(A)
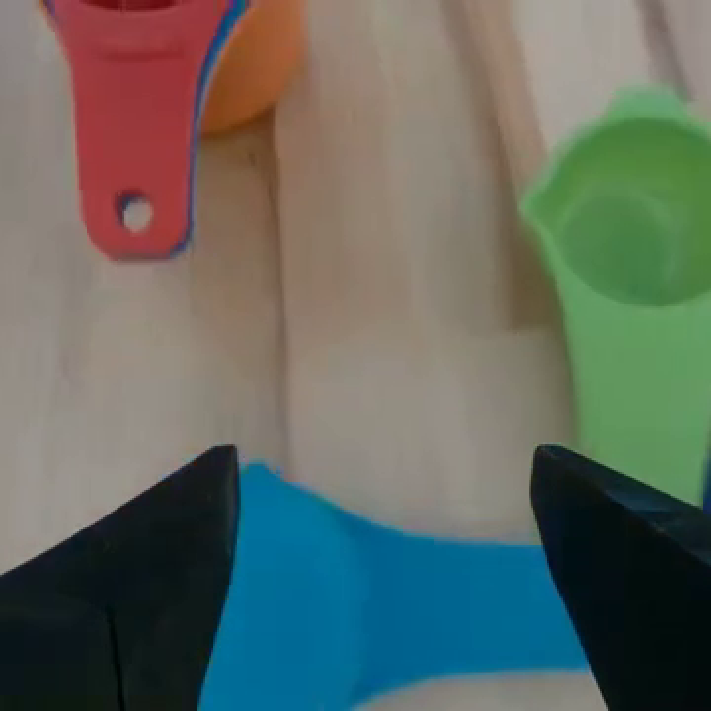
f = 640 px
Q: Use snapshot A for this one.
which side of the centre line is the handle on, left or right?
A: left
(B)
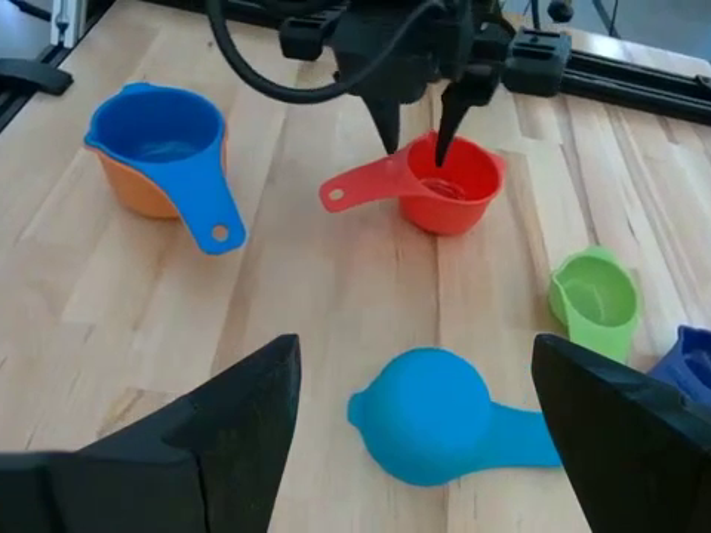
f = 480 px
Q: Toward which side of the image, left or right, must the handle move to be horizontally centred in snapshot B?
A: right
